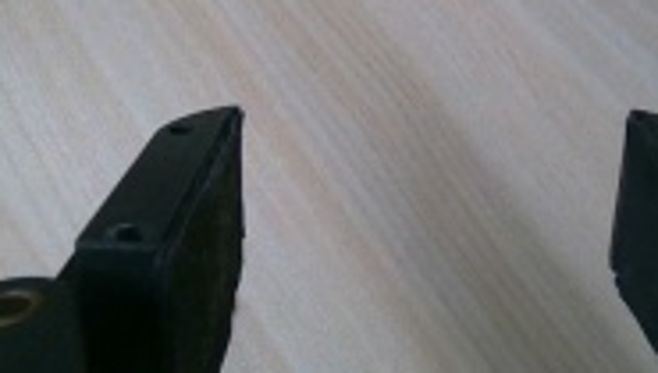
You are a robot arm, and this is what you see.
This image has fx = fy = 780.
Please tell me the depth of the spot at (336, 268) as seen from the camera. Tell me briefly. The spot at (336, 268) lies at roughly 6.4 inches from the camera.
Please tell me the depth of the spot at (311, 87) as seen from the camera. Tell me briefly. The spot at (311, 87) lies at roughly 6.7 inches from the camera.
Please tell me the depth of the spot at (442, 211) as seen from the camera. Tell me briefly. The spot at (442, 211) lies at roughly 6.3 inches from the camera.
